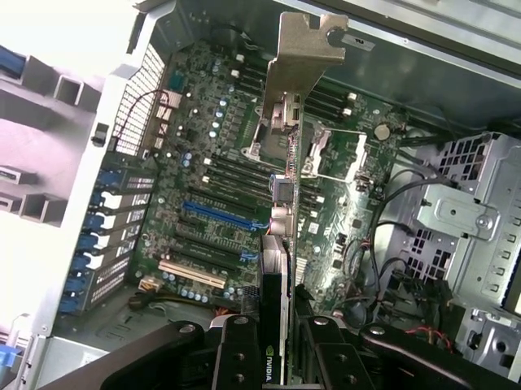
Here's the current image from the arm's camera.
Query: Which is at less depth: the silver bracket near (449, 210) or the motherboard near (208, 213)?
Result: silver bracket
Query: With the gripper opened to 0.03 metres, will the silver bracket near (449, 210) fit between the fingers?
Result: no
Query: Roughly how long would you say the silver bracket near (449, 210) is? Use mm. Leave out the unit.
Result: 84
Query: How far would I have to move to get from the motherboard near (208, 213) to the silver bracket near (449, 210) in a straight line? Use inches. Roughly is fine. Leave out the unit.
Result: 11
